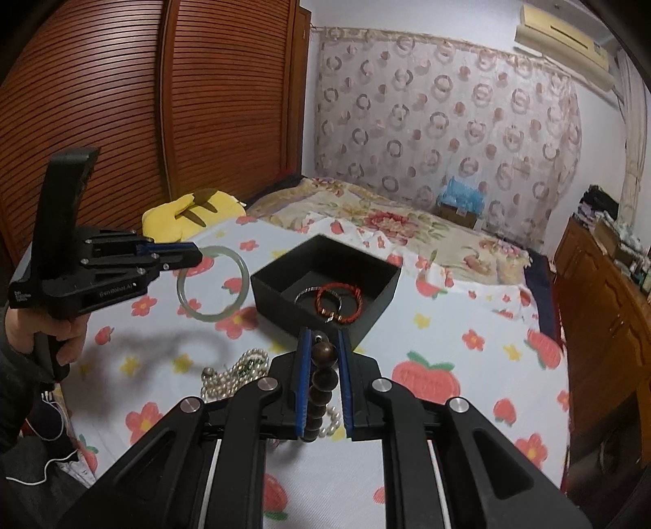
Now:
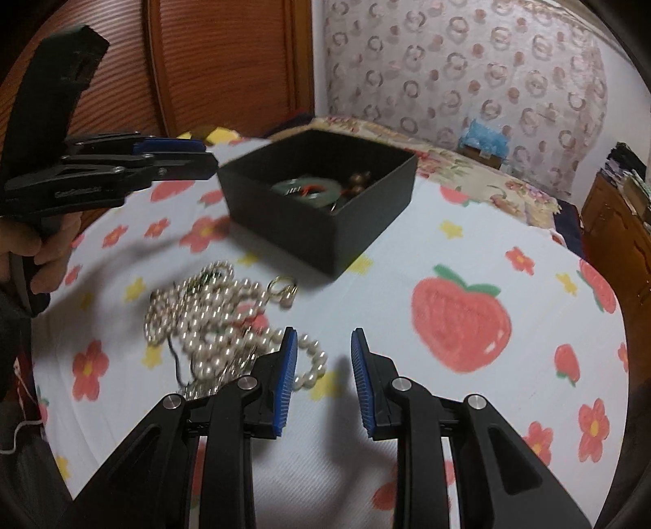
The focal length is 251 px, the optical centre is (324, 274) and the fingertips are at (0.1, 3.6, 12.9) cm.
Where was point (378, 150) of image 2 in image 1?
[372, 264]
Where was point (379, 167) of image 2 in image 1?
[372, 276]
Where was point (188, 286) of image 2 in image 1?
[238, 370]
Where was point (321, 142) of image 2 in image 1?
[325, 250]
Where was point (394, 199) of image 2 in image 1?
[382, 305]
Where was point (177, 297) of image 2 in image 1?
[230, 377]
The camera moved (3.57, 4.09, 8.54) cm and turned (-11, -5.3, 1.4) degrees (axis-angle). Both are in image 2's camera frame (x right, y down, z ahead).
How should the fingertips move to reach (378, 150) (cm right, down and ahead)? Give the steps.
Match in image 1: (372, 264)
Lens distortion: too large to triangulate
Depth ≈ 21.5 cm
Right of the camera ≈ 5.1 cm
Down from the camera ≈ -11.9 cm
From the fingertips = (right, down, depth) − fingertips = (5.1, -11.9, 21.5) − (0.1, 3.6, 12.9) = (5.0, -15.5, 8.6) cm
Would closing now pinch that exact spot? no
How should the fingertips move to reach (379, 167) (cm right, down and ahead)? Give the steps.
Match in image 1: (372, 276)
Lens distortion: too large to triangulate
Depth ≈ 22.4 cm
Right of the camera ≈ 5.4 cm
Down from the camera ≈ -10.5 cm
From the fingertips = (right, down, depth) − fingertips = (5.4, -10.5, 22.4) − (0.1, 3.6, 12.9) = (5.3, -14.1, 9.5) cm
Would closing now pinch that exact spot? no
